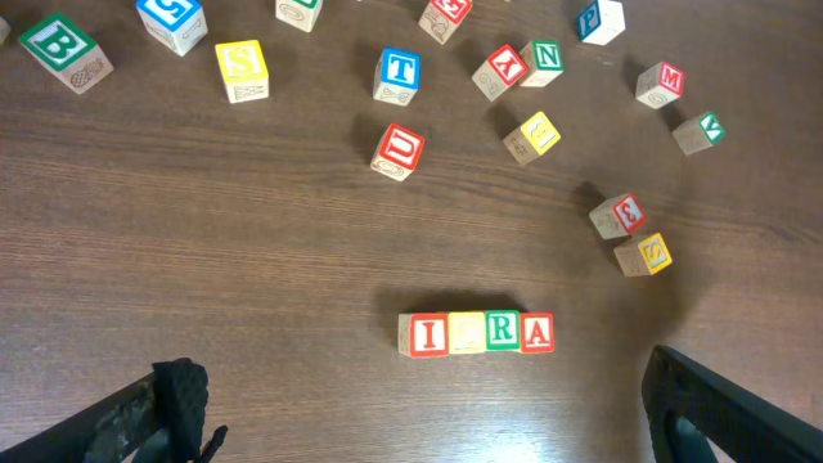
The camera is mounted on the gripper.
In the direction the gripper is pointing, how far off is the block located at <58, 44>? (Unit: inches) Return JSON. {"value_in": 8.4}
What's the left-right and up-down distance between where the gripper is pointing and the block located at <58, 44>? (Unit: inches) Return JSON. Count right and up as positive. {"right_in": -8.7, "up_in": 2.5}
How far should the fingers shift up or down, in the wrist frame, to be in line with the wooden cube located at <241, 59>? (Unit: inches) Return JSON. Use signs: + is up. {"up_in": 2.1}
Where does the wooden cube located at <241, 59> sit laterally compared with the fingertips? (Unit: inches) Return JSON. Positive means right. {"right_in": -4.8}
